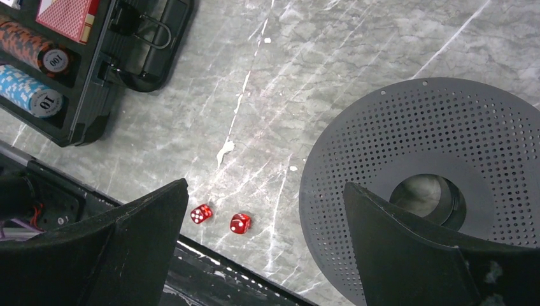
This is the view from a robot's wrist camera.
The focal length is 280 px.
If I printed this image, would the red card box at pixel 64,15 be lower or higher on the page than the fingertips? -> The red card box at pixel 64,15 is higher in the image.
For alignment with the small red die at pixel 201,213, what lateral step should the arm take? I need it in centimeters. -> The lateral offset of the small red die at pixel 201,213 from the gripper fingertips is 8.0cm left.
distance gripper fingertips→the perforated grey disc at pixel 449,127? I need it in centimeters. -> From the end effector fingertips to the perforated grey disc at pixel 449,127 it is 14.9cm.
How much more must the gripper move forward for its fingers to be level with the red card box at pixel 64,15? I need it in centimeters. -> The remaining forward travel before the fingers are even with the red card box at pixel 64,15 is 21.9cm.
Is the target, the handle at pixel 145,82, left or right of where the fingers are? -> To center on the handle at pixel 145,82, the arm must translate left.
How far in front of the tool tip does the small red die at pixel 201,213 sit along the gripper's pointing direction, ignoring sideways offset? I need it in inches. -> Ignoring sideways offset, the small red die at pixel 201,213 is ahead of the fingertips along the gripper's pointing direction by 2.8in.
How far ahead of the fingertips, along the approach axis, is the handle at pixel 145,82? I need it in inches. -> Looking down the gripper's axis, the fingertips are behind the handle at pixel 145,82 by 7.3in.
